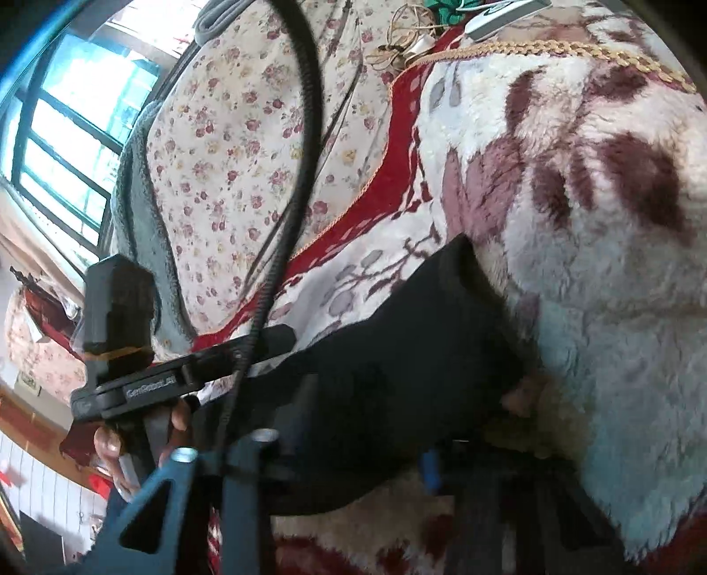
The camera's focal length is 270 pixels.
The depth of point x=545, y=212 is 66 mm.
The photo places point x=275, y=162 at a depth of 422 mm.
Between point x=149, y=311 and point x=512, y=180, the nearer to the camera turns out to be point x=512, y=180.
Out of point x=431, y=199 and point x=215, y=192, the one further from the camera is point x=215, y=192.
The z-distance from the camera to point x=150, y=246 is 584 mm.
